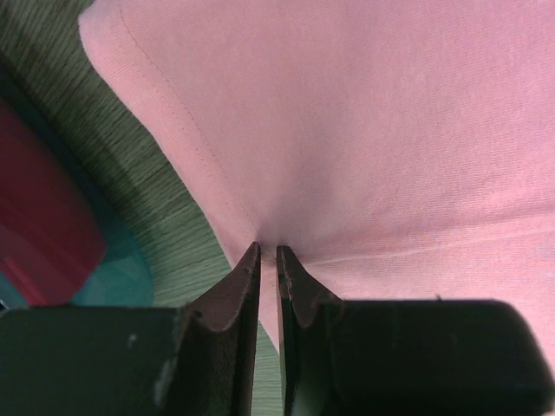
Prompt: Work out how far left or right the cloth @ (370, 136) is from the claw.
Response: 3.5 centimetres to the right.

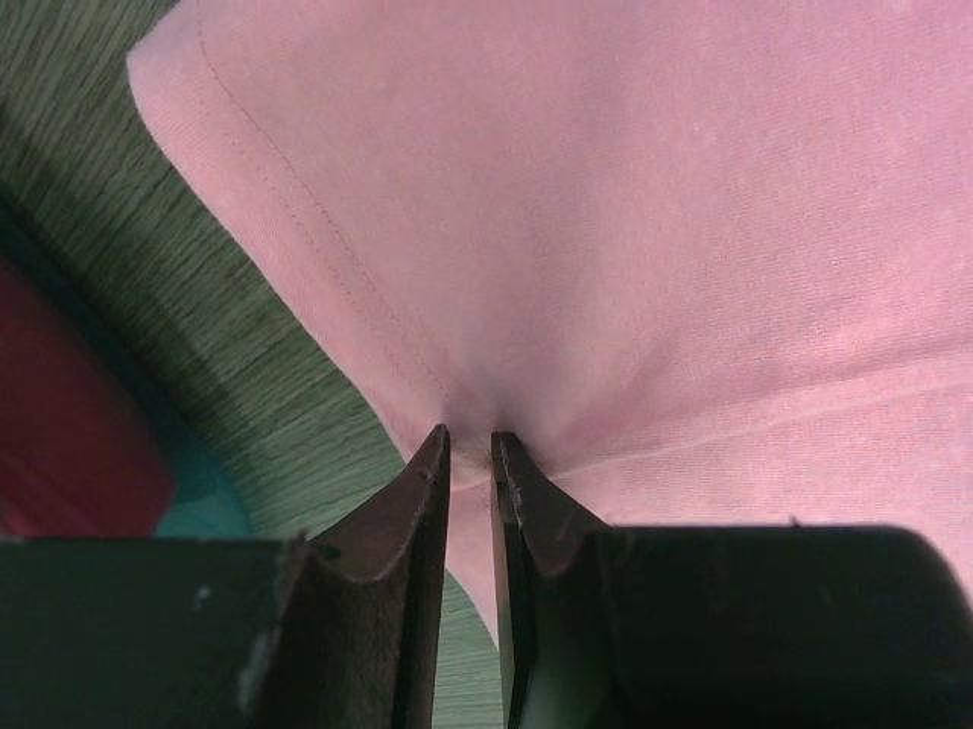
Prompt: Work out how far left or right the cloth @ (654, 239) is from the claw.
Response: 3.7 centimetres to the right.

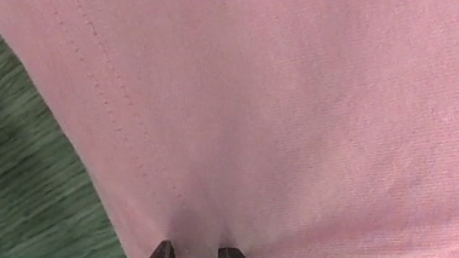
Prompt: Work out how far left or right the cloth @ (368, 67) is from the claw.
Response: 3.7 centimetres to the right.

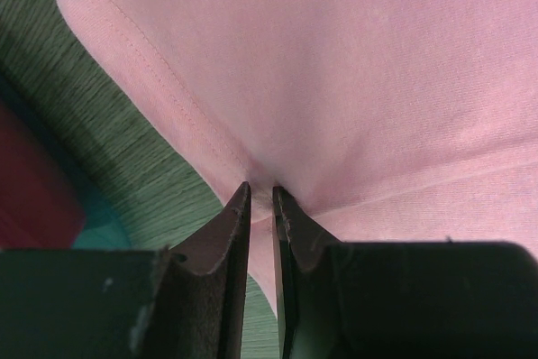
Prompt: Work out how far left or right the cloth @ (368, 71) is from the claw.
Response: 3.5 centimetres to the right.

